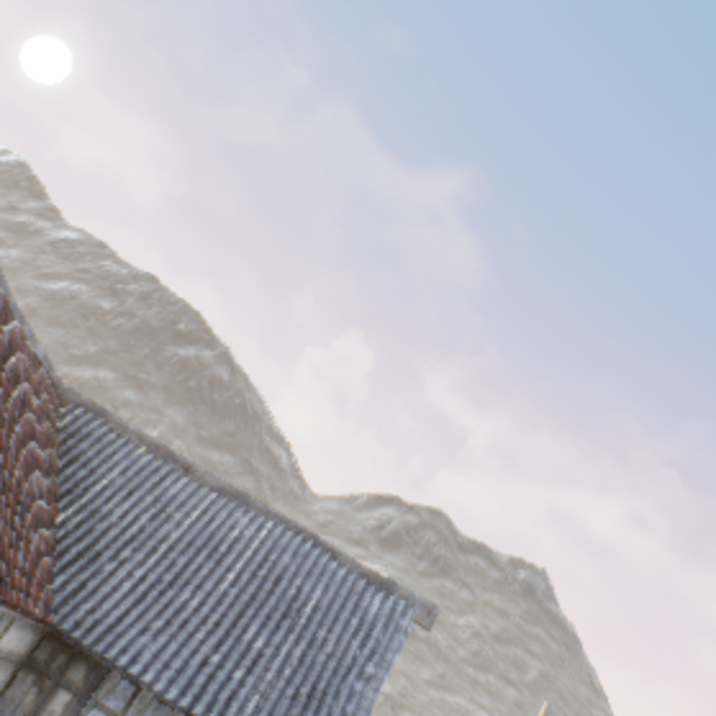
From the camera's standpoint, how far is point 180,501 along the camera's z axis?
14.6m

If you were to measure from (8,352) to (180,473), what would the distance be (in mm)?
4277

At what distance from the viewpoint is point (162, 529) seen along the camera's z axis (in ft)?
45.9

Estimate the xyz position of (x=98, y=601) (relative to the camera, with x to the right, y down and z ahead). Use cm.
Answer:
(-347, 325, 1242)

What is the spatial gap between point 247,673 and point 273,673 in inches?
14.6

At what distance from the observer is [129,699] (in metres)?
12.5

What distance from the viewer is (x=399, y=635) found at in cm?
1410

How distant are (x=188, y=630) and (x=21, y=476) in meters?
3.28

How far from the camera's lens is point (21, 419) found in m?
11.8

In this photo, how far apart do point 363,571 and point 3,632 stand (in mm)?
5911

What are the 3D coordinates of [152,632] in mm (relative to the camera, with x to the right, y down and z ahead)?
(-2717, 3678, 12374)

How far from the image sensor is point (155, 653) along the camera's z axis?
12.1m

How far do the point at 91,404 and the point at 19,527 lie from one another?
494 cm

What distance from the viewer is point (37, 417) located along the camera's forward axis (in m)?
13.2

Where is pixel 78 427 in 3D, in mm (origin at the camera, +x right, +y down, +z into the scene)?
(-4659, 1054, 15015)

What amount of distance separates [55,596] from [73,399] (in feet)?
13.8

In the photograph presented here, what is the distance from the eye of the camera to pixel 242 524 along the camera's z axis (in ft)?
48.1

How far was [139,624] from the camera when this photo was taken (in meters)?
12.4
